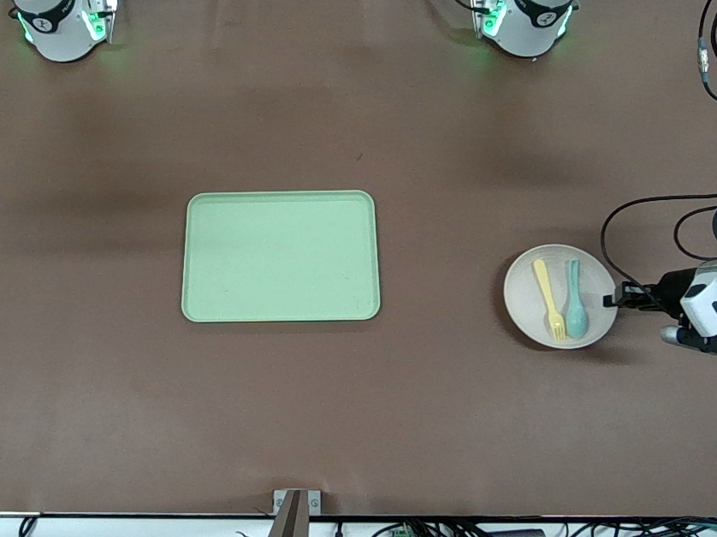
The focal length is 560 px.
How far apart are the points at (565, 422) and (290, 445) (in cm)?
49.3
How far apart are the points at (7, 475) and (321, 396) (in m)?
0.570
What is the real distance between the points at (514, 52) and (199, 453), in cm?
107.4
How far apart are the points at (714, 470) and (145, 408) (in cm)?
99.8
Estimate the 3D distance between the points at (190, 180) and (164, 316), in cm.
29.1
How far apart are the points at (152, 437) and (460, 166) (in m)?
0.812
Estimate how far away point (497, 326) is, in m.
1.069
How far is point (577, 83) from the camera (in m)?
1.259
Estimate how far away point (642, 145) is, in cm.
120.4
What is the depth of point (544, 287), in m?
1.069
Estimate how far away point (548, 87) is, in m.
1.256
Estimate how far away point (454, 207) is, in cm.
115.9
